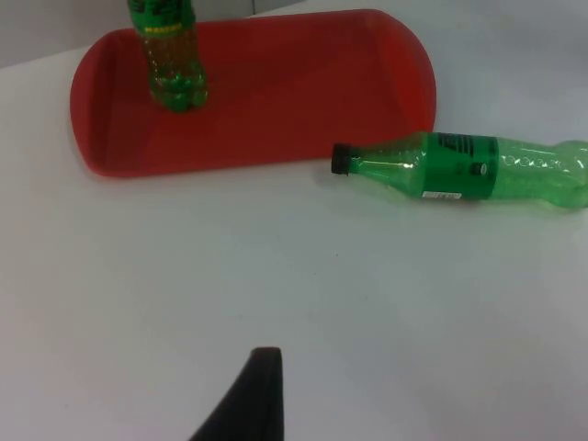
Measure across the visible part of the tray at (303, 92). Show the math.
Physical size: about 38.0 cm
Edge pixels: (70, 109), (433, 75)
Size in pixels = sqrt((433 - 70)^2 + (109 - 75)^2) = 365 px
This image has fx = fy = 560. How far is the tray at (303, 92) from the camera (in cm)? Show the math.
Distance = focal length * physical size / size in pixels = 560 * 38.0 / 365 = 58.3 cm
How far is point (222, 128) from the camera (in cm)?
59.3
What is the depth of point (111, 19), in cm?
69.3
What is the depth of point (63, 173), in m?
0.56
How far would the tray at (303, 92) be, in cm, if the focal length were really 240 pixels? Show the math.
Distance = focal length * physical size / size in pixels = 240 * 38.0 / 365 = 25.0 cm
